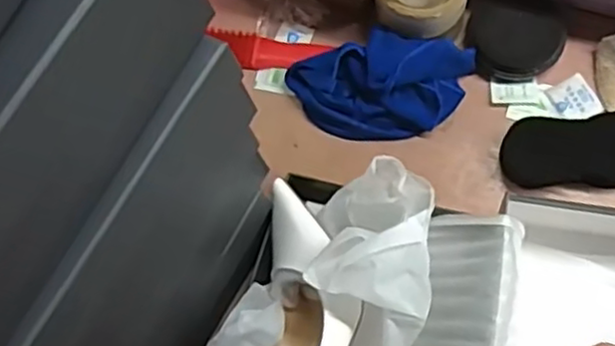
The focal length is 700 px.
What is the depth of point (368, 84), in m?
0.63
